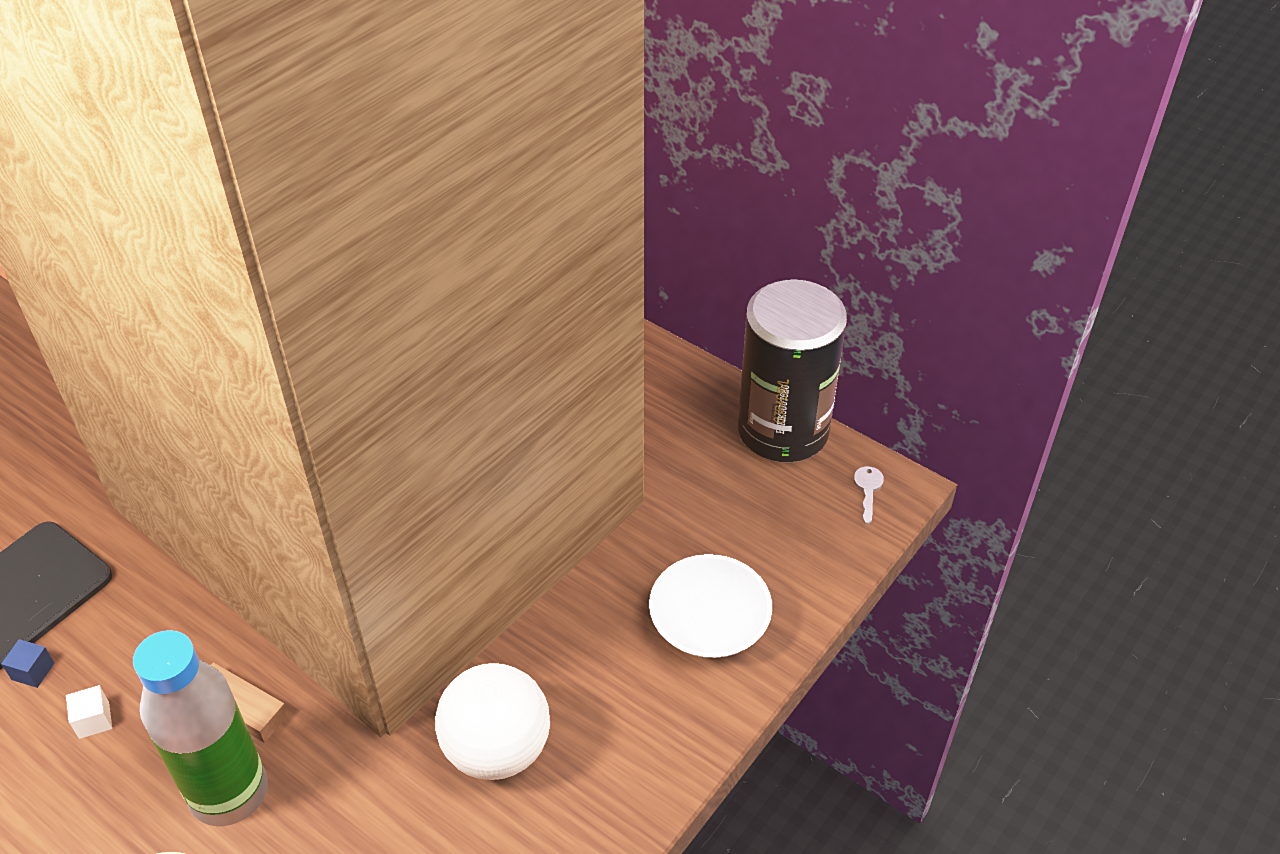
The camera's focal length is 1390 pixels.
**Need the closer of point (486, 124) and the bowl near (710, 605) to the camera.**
Point (486, 124)

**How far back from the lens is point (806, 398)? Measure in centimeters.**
93.2 centimeters

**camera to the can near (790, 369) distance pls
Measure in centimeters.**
91.0 centimeters

